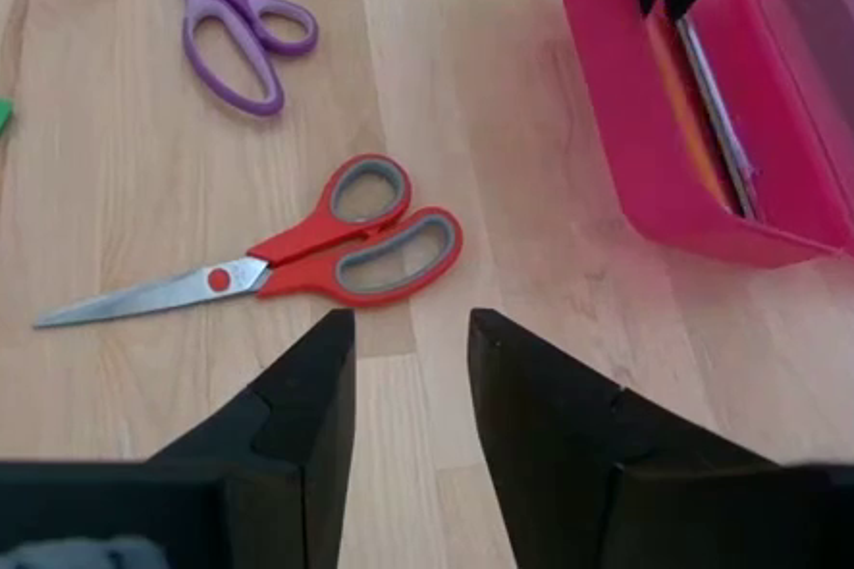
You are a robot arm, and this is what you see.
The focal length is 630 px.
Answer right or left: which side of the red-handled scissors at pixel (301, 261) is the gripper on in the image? right
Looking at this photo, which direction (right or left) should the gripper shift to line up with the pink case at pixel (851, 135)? right
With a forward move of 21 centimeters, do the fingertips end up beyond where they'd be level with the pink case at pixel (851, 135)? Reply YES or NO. NO
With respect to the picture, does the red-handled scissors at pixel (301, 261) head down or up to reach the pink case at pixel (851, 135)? up
